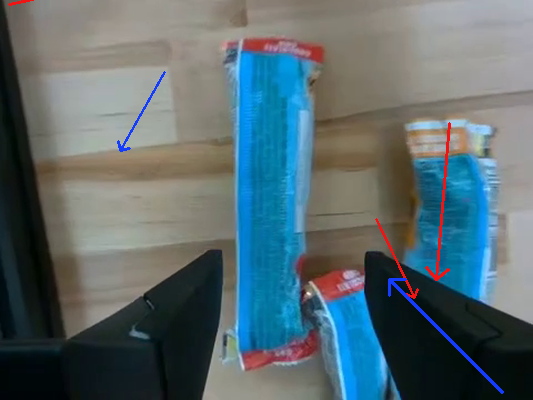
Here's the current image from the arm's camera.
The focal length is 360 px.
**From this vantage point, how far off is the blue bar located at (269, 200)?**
130 mm

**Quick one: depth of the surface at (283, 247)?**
131 mm

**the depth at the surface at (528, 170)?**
150 mm

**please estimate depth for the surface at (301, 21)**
145 mm

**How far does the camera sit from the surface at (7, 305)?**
145 mm

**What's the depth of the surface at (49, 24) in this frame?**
148 mm

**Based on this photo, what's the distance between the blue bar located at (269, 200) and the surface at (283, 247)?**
18 mm

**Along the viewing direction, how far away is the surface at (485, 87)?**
146 mm

